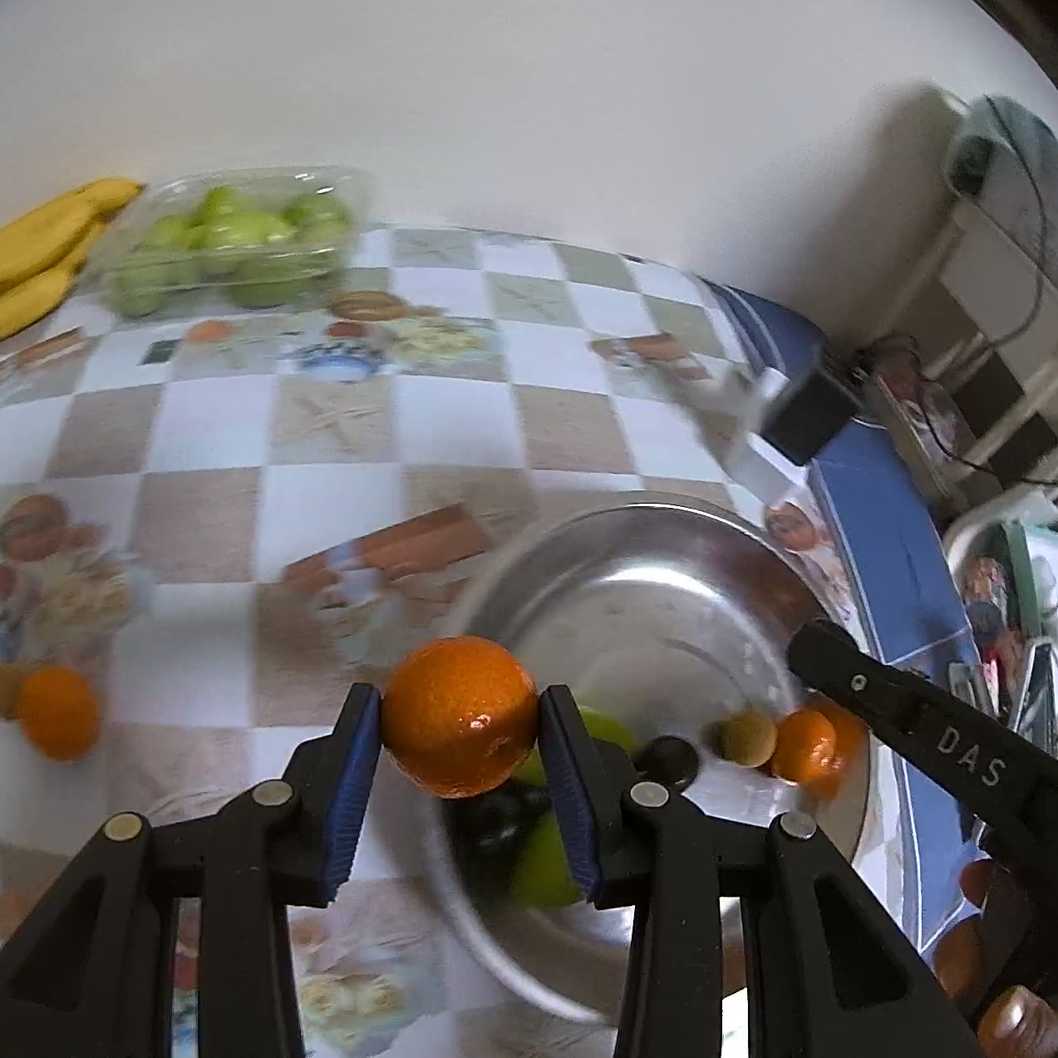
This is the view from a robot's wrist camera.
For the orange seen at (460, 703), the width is 0.04m.
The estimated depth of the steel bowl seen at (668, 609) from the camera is 0.23m.
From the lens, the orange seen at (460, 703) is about 0.11m away.
